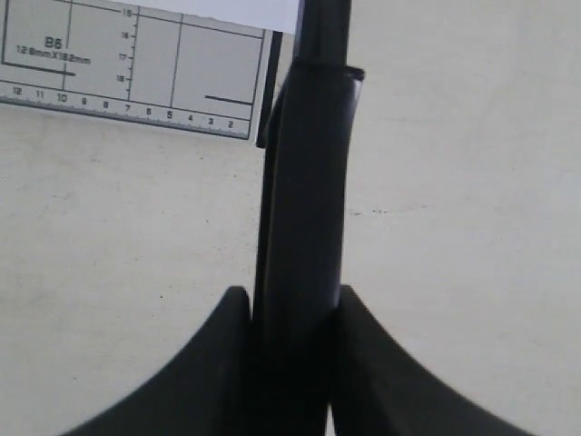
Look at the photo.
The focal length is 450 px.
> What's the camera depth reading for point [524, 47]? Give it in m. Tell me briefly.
Depth: 0.274 m.
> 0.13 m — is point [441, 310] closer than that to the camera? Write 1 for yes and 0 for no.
0
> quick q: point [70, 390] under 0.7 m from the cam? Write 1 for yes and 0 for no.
1
